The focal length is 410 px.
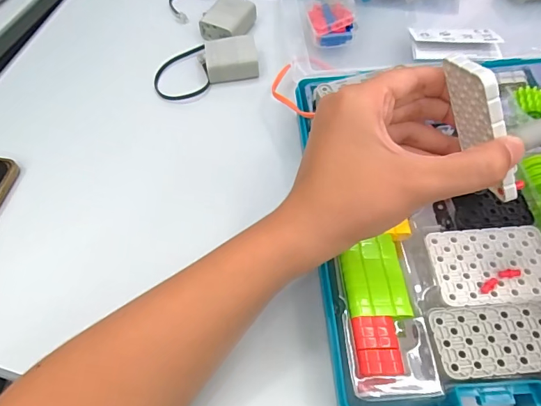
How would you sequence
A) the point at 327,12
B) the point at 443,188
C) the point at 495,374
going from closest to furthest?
1. the point at 443,188
2. the point at 495,374
3. the point at 327,12

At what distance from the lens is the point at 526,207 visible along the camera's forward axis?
0.297 meters

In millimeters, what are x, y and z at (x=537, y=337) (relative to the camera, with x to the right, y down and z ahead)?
(151, 76, 247)

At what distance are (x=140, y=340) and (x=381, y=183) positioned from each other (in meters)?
0.146

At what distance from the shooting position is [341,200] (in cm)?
21.5

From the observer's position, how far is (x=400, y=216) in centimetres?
21.2

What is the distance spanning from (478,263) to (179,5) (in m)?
0.403

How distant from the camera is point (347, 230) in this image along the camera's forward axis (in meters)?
0.216

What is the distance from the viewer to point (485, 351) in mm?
243

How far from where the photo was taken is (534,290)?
0.876 ft

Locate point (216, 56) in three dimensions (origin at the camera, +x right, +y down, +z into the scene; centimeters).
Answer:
(-5.3, -14.2, 39.2)

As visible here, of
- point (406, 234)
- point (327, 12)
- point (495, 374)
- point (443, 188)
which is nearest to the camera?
point (443, 188)

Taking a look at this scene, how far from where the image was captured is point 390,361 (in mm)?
246

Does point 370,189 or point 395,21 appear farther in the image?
point 395,21

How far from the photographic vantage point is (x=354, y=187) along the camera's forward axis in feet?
0.700

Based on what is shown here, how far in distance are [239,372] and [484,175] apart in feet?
0.634

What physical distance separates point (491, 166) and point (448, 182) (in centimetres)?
1.9

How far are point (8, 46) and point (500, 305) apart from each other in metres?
0.553

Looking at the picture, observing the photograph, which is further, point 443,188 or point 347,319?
point 347,319

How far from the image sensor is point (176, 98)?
0.404 m

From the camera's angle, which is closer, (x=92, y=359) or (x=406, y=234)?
(x=92, y=359)

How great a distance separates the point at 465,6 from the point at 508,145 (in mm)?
331

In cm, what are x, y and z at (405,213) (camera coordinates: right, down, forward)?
(6.7, 0.5, 21.1)
